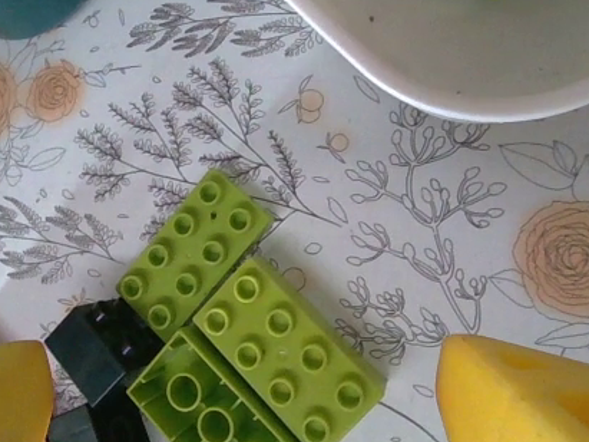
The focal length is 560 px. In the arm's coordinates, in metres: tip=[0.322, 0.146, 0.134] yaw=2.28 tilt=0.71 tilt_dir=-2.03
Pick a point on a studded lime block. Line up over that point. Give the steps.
Studded lime block: at (314, 382)
Spot straight below the gripper: (344, 311)
Error right in the picture ≈ -0.008 m
Error up in the picture ≈ -0.021 m
Picture right, in the arm's axes = (cos(yaw), sin(yaw)) = (cos(2.28), sin(2.28)) = (-0.651, 0.759)
Picture up, in the arm's axes = (-sin(yaw), cos(yaw)) = (-0.759, -0.651)
Move = error right × picture right + error up × picture up = -0.008 × (-0.651, 0.759) + (-0.021) × (-0.759, -0.651) = (0.021, 0.008) m
New position = tip + move = (0.322, 0.146) + (0.021, 0.008) = (0.343, 0.154) m
Distance to move = √(0.021² + 0.008²) = 0.022 m
Lined up already (within 0.02 m)? 0.022 ≥ 0.02, so no
